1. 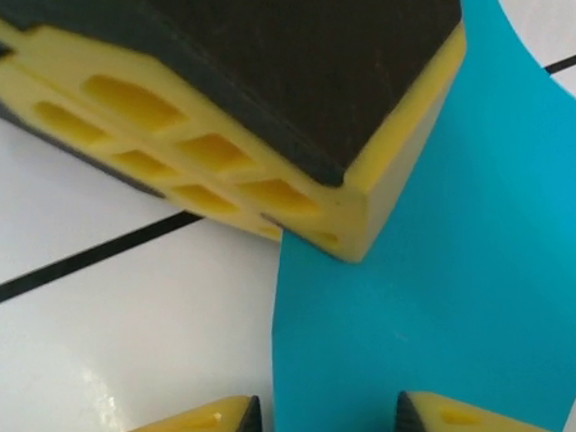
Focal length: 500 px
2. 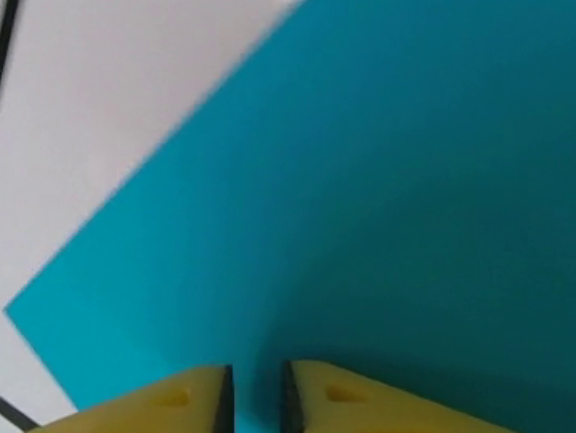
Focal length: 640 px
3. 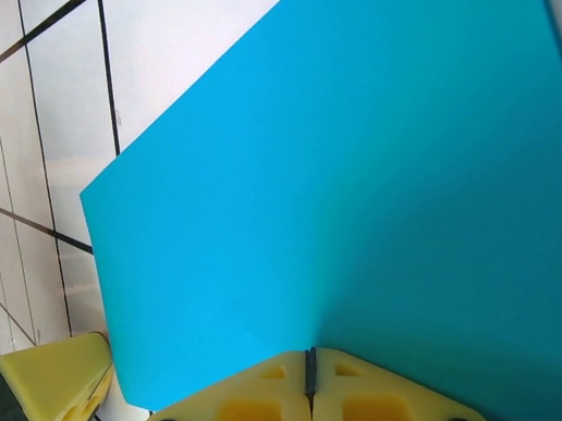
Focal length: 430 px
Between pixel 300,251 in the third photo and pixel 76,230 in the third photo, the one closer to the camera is pixel 300,251 in the third photo.
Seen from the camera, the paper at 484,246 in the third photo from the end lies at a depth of 12.7 centimeters.
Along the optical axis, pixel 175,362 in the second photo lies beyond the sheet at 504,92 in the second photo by 2.8 centimeters.
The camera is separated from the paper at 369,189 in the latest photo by 7.5 centimeters.
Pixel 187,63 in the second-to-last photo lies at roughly 9.2 centimeters from the camera.
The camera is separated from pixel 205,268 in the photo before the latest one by 9.9 centimeters.
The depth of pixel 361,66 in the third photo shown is 7.3 centimeters.
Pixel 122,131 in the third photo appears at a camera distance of 15.2 centimeters.
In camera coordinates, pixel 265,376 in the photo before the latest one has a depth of 10.1 centimeters.
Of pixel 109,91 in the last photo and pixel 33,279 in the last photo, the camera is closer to pixel 109,91 in the last photo.
